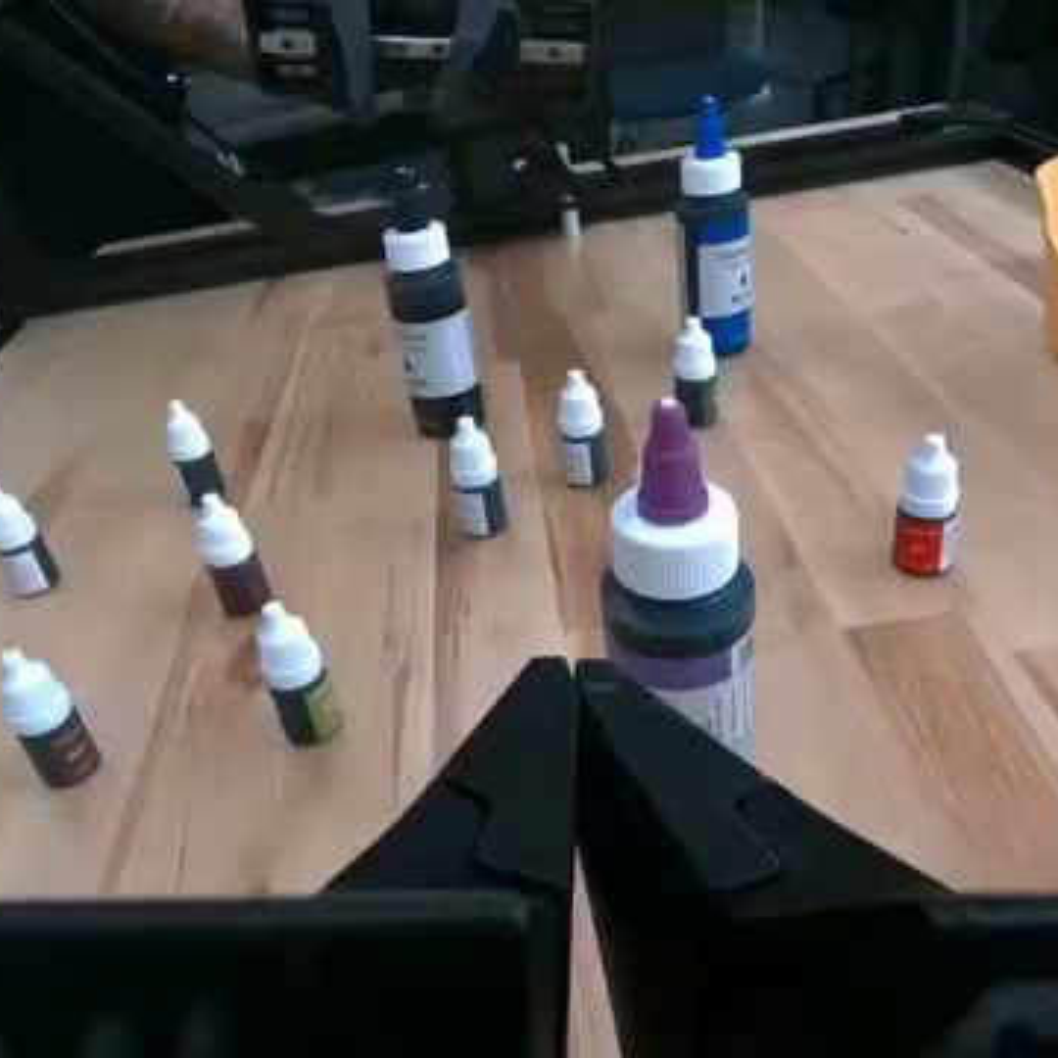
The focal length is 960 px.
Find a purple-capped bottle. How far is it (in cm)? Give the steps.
Pixel: (680, 583)
Edges: (606, 578), (750, 578)
Size in the image = 750 - 606 = 144 px
True size ≈ 3.1 cm
Depth = focal length · true size / size in the image = 960 · 3.1 / 144 = 20.7 cm
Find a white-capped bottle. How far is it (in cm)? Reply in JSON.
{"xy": [19, 545], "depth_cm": 37.9}
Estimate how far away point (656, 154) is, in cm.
77.2
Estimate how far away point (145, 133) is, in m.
0.632
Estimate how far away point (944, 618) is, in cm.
30.0
